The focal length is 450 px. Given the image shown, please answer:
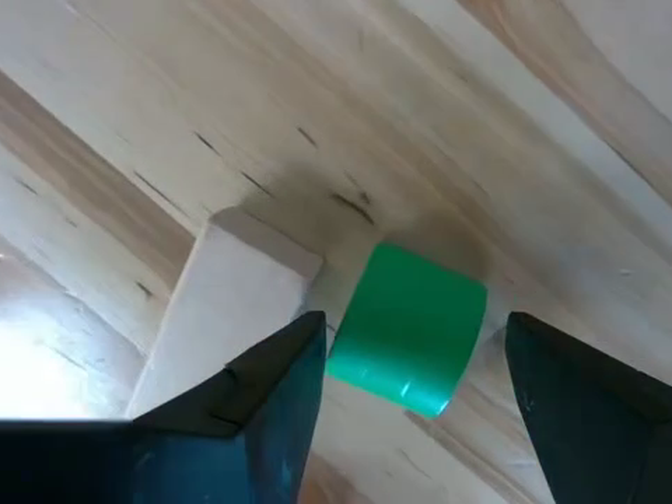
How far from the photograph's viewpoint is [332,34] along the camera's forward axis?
104 mm

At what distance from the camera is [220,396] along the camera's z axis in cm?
6.6

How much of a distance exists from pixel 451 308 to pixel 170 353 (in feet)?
0.25

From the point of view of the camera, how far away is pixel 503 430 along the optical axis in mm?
122

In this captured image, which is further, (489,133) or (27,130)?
(27,130)

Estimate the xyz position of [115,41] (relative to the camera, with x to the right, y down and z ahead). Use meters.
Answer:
(-0.055, -0.053, 0.119)

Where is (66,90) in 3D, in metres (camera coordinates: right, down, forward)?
(-0.071, -0.043, 0.127)

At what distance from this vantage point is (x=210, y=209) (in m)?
0.13

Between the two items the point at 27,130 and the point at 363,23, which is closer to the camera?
the point at 363,23

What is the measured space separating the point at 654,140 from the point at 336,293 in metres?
0.08

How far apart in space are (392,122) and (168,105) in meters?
0.06

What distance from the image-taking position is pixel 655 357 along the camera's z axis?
0.10 metres

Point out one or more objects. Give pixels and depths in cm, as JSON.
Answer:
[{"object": "green block", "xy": [405, 332], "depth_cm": 9.9}, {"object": "plain wood block", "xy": [217, 315], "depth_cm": 12.0}]

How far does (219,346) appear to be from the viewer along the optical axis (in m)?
0.12

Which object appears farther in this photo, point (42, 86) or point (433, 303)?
point (42, 86)

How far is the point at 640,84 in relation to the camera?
90mm

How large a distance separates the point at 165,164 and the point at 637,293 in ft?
0.41

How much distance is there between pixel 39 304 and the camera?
15.3 centimetres
